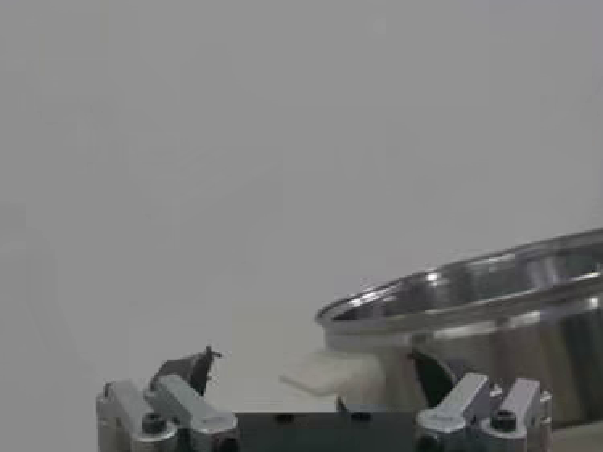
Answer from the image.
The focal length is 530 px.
Comparing point x=53, y=272 with point x=586, y=359, the nearer to the camera is point x=586, y=359.
As far as I can tell, point x=597, y=369 is 10.9 inches from the camera.
Checking point x=491, y=349 against point x=256, y=21, the farther from the camera turns out to be point x=256, y=21.
The camera sees point x=258, y=317 at a depth of 27.1 inches.
From point x=586, y=359 to point x=256, y=21 it is 22.9 inches.
